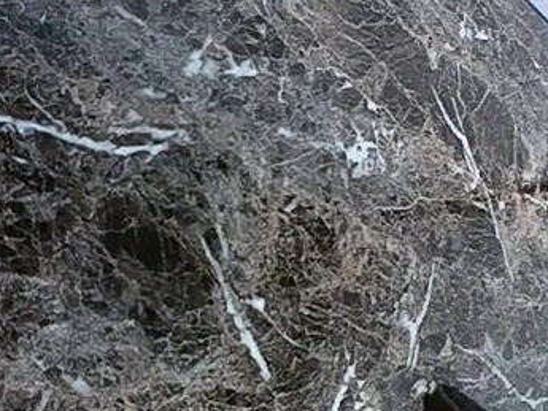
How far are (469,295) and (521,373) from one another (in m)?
0.110

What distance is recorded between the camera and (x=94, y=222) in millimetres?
236

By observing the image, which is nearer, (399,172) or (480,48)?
(399,172)

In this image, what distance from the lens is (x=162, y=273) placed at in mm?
253

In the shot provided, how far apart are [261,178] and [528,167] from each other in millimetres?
282

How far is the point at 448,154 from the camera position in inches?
14.97

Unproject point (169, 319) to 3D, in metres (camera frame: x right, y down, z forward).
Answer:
(-0.048, 0.055, 0.253)

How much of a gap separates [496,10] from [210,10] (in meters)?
0.304

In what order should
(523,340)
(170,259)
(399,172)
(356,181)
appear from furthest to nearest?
(523,340) > (399,172) > (356,181) > (170,259)

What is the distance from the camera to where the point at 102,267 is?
0.237 metres

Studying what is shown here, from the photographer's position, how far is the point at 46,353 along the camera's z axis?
219 millimetres

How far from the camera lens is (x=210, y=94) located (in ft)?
0.902

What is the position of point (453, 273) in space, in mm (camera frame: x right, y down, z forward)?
(127, 50, 373)

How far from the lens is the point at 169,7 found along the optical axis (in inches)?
10.49

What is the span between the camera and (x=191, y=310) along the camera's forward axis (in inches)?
10.22

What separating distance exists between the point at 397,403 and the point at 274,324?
0.115 metres

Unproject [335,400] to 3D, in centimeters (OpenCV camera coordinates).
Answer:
(3.8, 11.4, 30.5)

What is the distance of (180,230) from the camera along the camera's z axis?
10.22 inches

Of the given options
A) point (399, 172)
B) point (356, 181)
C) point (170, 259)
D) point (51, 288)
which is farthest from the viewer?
point (399, 172)

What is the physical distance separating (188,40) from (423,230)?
19.7 cm

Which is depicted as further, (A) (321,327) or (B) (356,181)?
(B) (356,181)

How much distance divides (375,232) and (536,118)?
0.804 ft

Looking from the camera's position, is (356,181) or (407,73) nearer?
(356,181)
